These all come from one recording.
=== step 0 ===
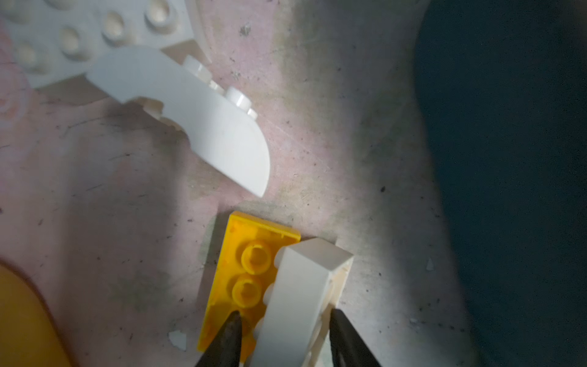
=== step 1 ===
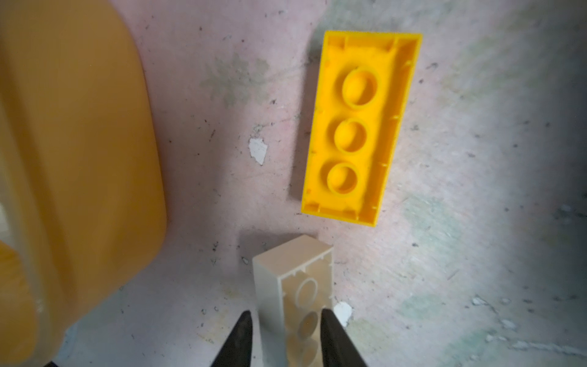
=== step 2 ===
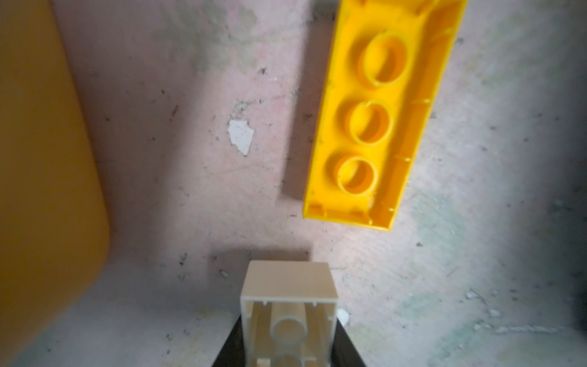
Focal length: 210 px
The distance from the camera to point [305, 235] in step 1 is 4 inches.
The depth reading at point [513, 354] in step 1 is 4 inches.
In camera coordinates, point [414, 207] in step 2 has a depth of 3 inches.
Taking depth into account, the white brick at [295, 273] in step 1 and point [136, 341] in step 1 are 7 inches apart.
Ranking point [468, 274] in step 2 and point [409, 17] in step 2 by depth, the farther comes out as point [468, 274] in step 2.
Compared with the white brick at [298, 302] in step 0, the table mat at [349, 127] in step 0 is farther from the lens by 1 inch.
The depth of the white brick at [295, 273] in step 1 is 3 inches.
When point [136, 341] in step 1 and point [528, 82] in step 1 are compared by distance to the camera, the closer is point [528, 82] in step 1.
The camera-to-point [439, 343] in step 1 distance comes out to 4 inches.
